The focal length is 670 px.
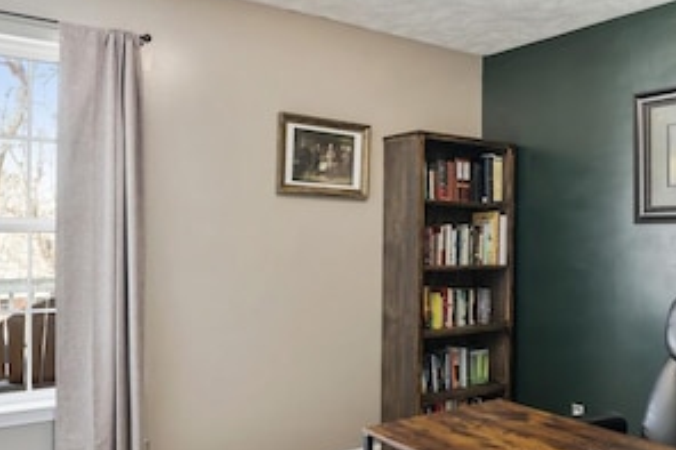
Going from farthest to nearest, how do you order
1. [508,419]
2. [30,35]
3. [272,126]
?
[272,126], [30,35], [508,419]

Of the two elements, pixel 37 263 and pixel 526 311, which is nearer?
pixel 37 263

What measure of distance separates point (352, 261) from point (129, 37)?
5.17ft

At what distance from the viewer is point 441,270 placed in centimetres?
379

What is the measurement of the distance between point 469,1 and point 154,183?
5.66 feet

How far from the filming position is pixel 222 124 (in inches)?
130

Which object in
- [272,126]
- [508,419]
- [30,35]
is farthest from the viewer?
[272,126]

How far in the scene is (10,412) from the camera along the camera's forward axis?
2.81 m

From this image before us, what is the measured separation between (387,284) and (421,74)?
126 centimetres

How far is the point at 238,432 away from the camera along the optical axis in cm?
333

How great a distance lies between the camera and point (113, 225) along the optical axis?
2891 millimetres

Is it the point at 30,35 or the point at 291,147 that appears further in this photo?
the point at 291,147

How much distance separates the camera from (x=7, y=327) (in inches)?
117

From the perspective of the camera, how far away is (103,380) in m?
2.87

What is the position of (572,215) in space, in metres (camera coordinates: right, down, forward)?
(1.30, -0.05, 3.63)

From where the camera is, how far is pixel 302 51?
11.7 ft

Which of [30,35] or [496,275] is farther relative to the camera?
[496,275]

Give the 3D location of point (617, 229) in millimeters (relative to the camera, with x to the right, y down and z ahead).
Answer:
(1461, 25, 3386)

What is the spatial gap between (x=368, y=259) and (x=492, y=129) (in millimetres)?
1194

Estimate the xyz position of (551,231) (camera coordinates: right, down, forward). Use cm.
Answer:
(123, 4, 374)

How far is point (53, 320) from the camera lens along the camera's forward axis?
3035 mm

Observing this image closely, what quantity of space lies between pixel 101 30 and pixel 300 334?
5.57ft

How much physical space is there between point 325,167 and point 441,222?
0.82m
